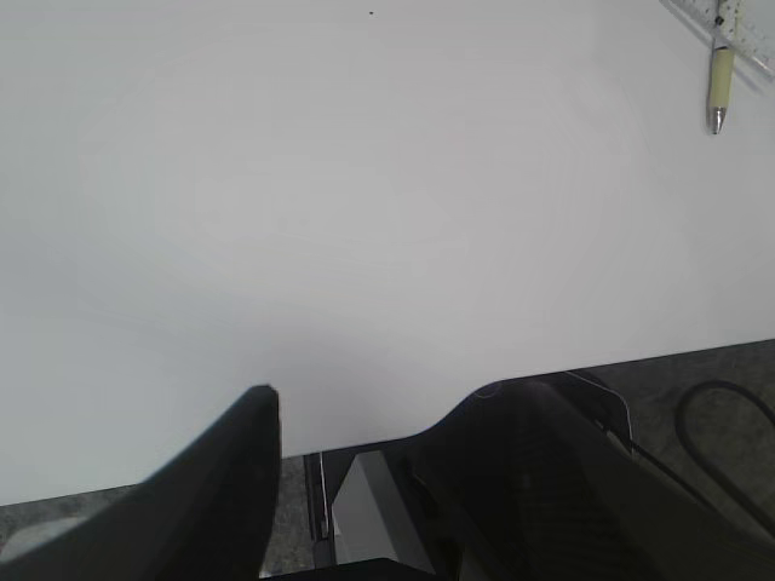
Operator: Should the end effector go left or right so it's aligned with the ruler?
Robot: Right
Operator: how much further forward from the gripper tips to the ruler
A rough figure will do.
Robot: 31 cm
